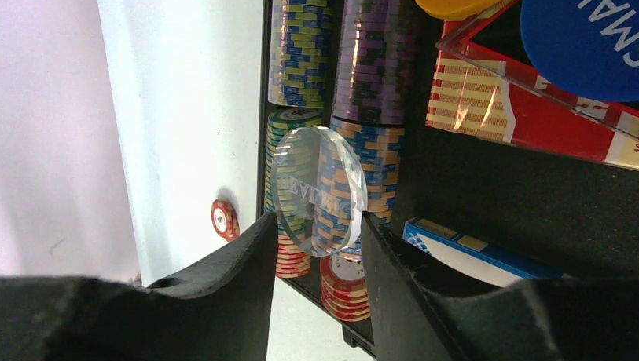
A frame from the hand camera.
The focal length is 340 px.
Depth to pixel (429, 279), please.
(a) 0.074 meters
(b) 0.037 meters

a

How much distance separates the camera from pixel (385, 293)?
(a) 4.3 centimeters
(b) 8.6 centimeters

b

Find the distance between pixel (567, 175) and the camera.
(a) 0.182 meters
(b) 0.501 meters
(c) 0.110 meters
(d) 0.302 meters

c

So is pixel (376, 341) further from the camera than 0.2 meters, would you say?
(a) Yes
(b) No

b

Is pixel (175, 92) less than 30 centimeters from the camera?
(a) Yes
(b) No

b

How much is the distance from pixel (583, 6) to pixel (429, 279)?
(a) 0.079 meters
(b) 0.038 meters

a

